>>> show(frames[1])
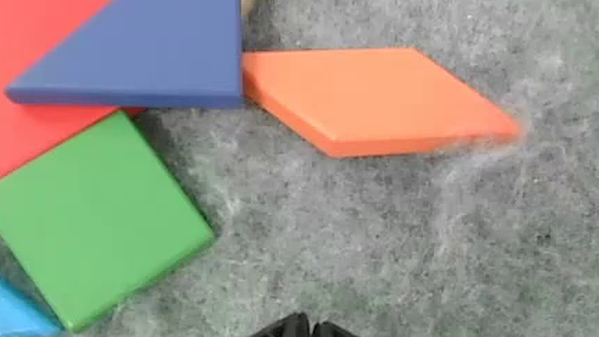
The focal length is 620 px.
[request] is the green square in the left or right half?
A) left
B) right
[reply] A)
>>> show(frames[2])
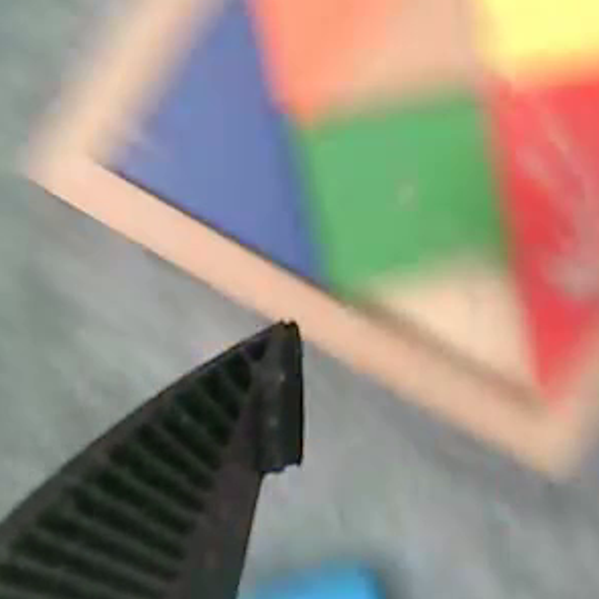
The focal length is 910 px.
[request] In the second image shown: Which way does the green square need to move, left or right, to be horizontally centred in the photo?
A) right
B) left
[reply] B)
